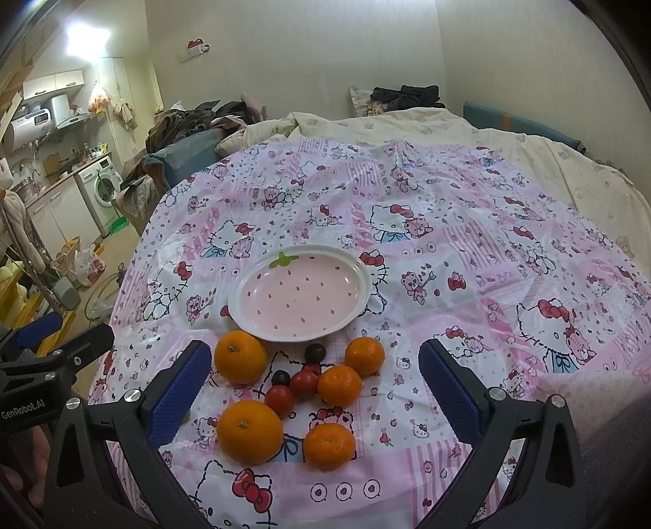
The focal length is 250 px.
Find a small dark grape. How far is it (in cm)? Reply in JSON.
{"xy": [281, 377], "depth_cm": 25.2}
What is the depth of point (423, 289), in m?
0.32
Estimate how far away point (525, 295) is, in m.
0.26
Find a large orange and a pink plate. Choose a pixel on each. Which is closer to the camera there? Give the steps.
Large orange: at (249, 428), depth ~ 17.7 cm
Pink plate: at (304, 292), depth ~ 36.9 cm
Depths: 17.7 < 36.9
Answer: large orange
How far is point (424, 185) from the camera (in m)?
0.56
